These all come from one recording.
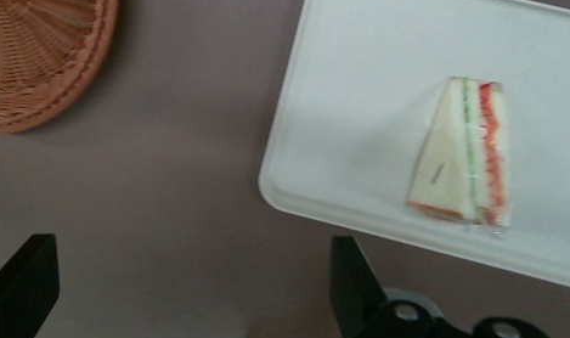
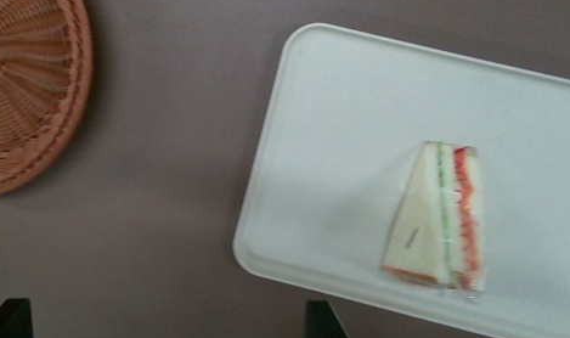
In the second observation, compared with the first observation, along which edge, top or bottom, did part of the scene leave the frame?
bottom
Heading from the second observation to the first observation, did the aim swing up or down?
down
